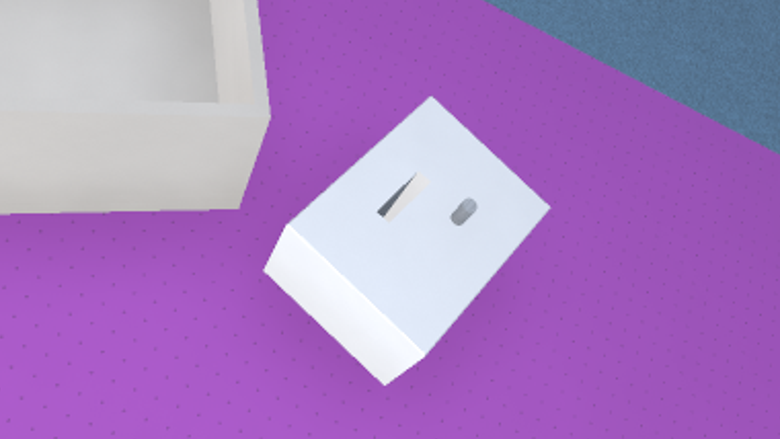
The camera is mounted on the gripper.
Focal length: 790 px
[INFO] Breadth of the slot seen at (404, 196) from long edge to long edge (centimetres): 0.6
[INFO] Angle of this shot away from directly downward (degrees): 30
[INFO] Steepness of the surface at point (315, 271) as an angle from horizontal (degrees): 90
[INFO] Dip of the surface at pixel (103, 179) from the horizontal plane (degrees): 90
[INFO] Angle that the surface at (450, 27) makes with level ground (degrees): 0
